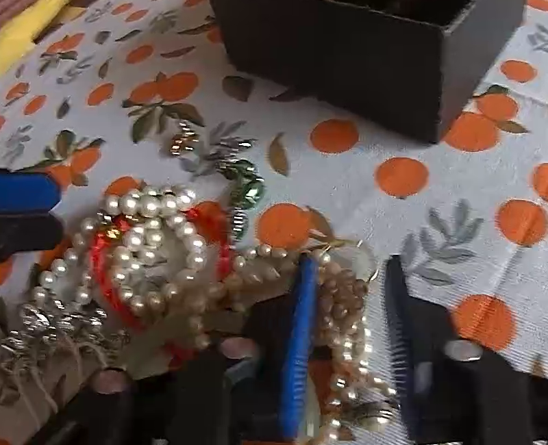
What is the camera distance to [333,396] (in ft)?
0.377

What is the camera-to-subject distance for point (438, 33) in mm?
116

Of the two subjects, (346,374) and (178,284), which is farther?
(178,284)

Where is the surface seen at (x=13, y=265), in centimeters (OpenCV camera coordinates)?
(-13.1, 2.6, 18.1)

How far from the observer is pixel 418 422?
71mm

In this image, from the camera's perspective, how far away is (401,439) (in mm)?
108

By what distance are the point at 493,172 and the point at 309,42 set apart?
0.092 meters

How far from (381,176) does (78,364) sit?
0.137 m

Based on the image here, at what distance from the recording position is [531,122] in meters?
0.156

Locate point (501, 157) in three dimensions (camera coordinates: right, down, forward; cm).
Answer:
(9.1, -2.5, 15.1)

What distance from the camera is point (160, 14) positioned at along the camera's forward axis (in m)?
0.292

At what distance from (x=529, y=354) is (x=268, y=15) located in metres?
0.166

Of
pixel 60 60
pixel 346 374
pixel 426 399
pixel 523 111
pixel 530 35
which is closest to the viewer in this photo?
pixel 426 399

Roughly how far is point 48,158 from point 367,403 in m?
0.210

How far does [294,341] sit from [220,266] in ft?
0.236

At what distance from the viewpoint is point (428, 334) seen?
87 millimetres

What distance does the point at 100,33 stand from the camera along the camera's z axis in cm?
30.2

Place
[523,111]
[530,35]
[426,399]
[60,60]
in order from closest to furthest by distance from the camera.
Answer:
[426,399]
[523,111]
[530,35]
[60,60]

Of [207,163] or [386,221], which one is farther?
[207,163]

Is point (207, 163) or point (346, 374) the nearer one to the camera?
point (346, 374)

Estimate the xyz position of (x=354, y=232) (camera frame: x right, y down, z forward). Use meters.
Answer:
(0.029, 0.004, 0.150)

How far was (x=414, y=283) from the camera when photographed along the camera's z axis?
133 millimetres

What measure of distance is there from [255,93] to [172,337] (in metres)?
0.127
